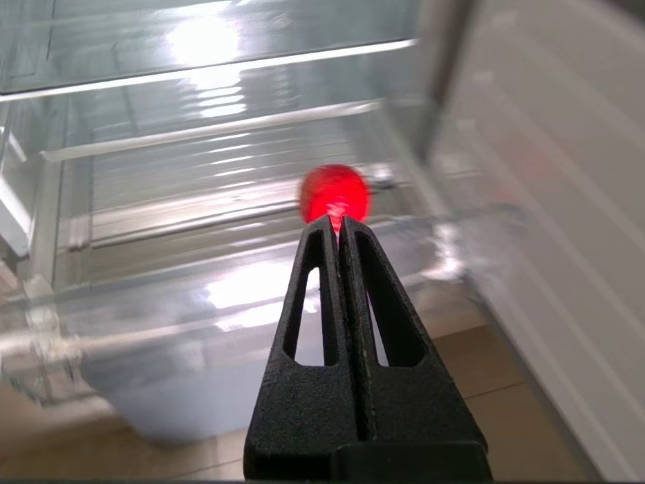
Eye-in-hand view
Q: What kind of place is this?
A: It looks like the inside of an open fridge with clear shelves or drawers, above a tiled floor.
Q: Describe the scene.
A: A black two-fingered gripper reaches into what looks like an open fridge with clear shelves or drawers. A shiny, round red object is at the tips of its fingers. A pale panel is on the right, and brownish floor tiles show below.
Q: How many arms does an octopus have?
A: An octopus has eight arms.
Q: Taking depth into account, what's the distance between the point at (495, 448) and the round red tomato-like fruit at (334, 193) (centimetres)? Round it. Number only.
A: 109
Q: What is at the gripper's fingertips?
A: A shiny, round red object is right at the gripper's fingertips.
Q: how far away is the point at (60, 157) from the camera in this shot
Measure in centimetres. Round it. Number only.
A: 53
